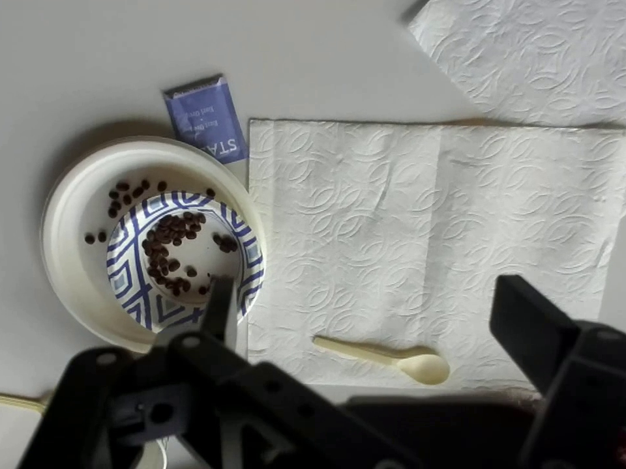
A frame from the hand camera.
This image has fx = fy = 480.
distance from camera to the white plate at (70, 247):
47.3 cm.
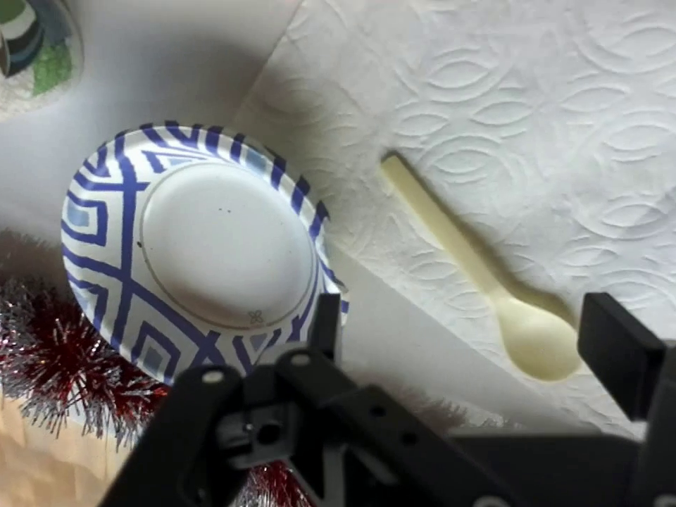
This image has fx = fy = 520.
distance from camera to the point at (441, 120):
23.1 cm.
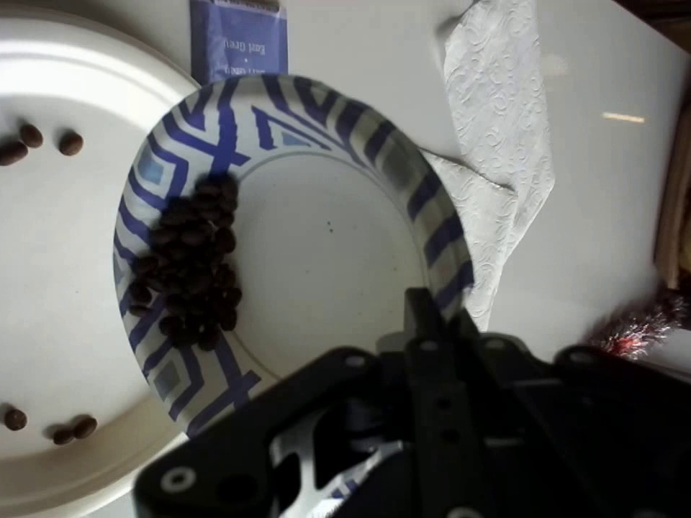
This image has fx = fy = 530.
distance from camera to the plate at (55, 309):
23.9 cm.
